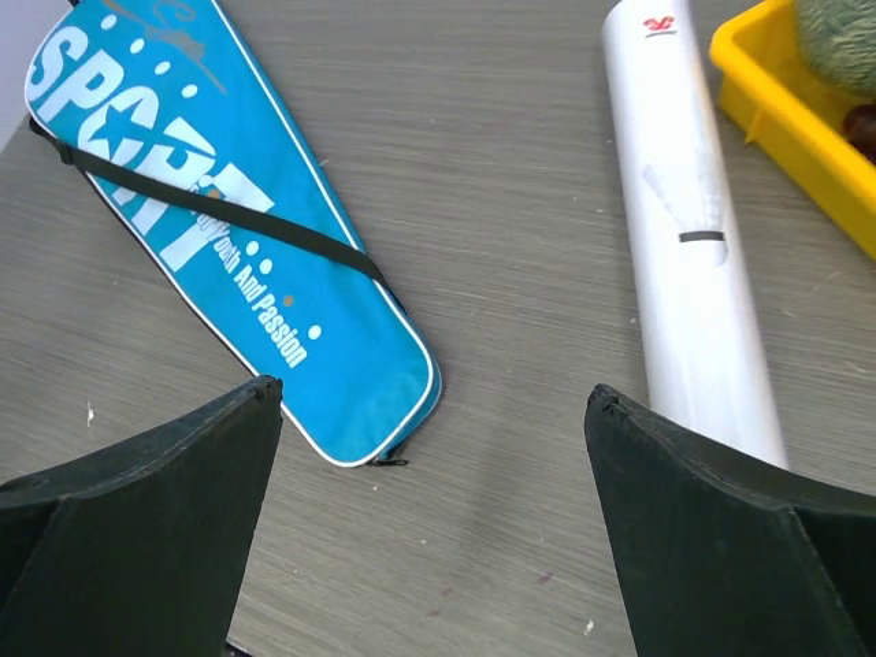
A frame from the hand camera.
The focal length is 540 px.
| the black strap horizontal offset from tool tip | 14.1 cm to the left. |
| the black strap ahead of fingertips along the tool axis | 26.2 cm. |
